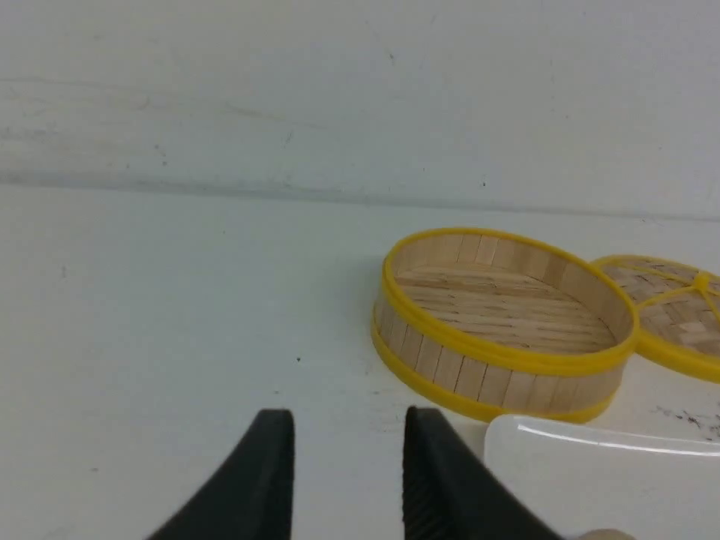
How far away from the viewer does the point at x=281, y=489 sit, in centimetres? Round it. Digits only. 10
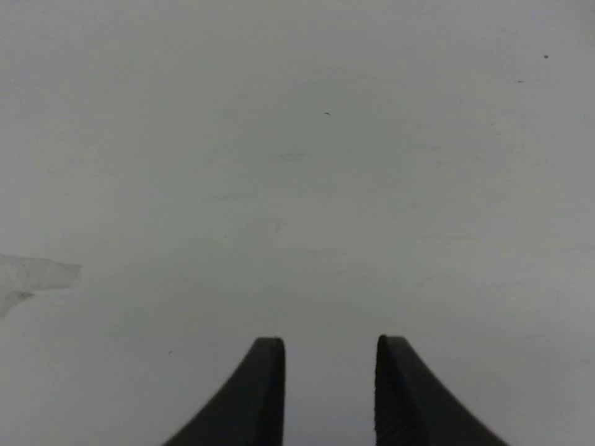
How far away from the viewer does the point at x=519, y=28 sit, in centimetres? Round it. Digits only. 42
